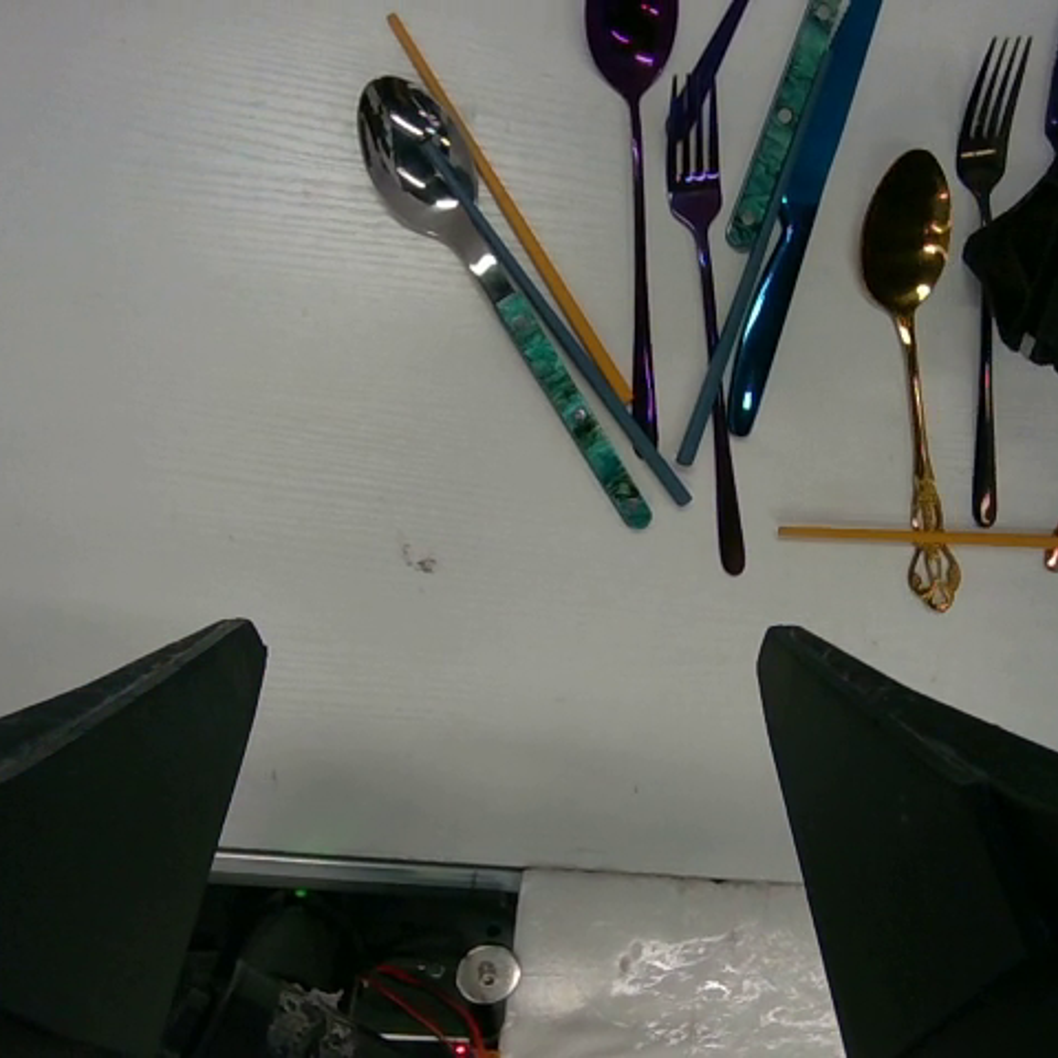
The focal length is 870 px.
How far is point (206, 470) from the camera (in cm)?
36.4
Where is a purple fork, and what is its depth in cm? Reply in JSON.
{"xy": [693, 142], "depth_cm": 36.8}
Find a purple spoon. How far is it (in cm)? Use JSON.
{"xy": [620, 60], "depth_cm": 35.0}
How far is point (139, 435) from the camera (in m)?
0.360
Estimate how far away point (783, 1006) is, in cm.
41.4
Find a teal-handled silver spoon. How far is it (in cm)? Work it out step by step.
Position in the image: (400, 115)
Endpoints: (366, 86), (652, 515)
Size in pixels = sqrt((652 - 366)^2 + (515 - 86)^2) = 516 px
Real size: about 20.8 cm
Depth = focal length * real size / size in pixels = 870 * 20.8 / 516 = 35.1 cm
